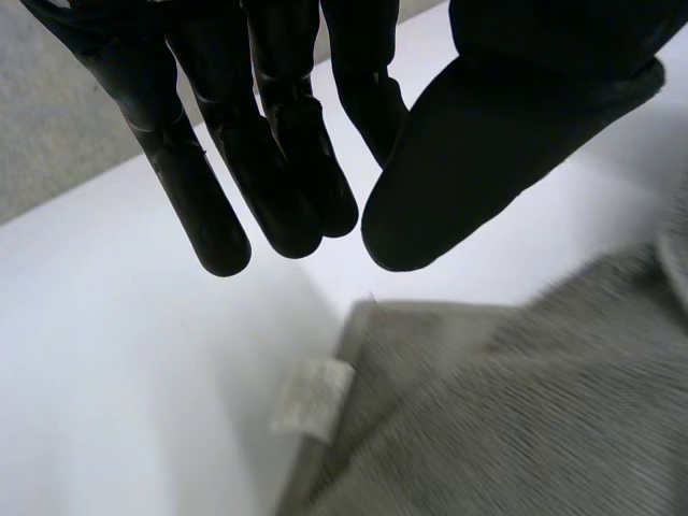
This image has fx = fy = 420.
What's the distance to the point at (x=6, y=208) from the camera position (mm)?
563

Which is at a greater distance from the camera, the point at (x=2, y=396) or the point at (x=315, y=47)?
point at (x=315, y=47)

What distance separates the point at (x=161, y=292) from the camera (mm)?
423

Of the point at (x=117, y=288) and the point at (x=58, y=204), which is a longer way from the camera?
point at (x=58, y=204)

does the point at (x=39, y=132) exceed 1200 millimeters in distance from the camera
no

